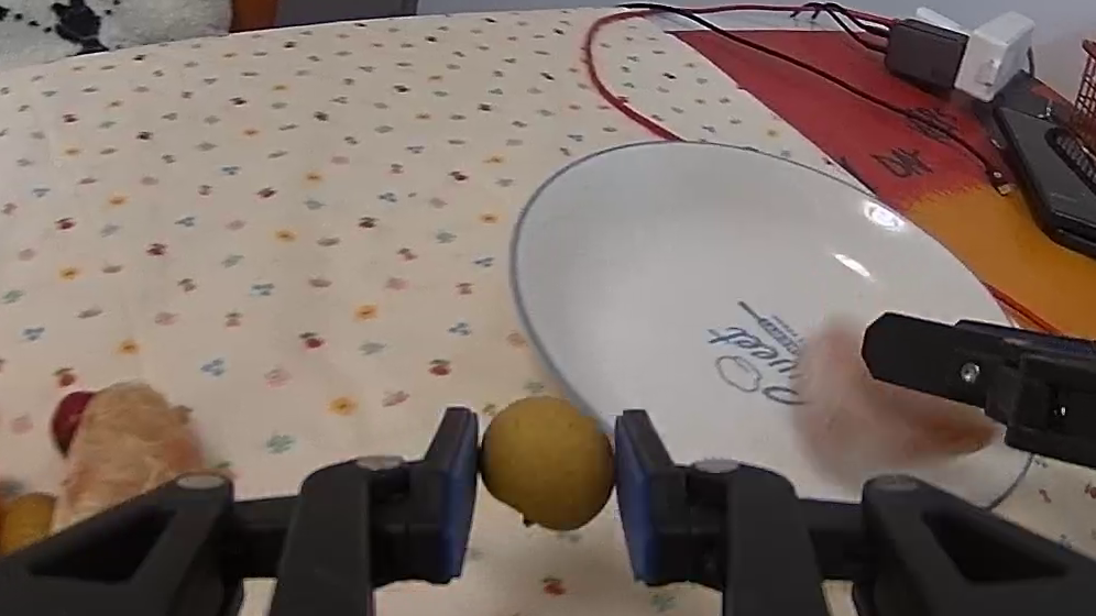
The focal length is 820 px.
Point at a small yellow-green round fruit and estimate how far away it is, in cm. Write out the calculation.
Location: (546, 455)
Edges: (514, 507), (584, 414)
Apparent size = √((584 − 514)² + (507 − 414)²) = 116 px
True size ≈ 2.0 cm
Distance from the camera = focal length × true size / apparent size = 820 × 2.0 / 116 = 14.1 cm
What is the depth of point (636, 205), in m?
0.334
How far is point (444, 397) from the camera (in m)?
0.263
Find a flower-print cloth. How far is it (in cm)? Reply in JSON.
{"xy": [271, 228], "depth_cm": 31.3}
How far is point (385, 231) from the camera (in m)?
0.330
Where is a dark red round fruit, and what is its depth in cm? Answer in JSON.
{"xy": [68, 411], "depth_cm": 20.0}
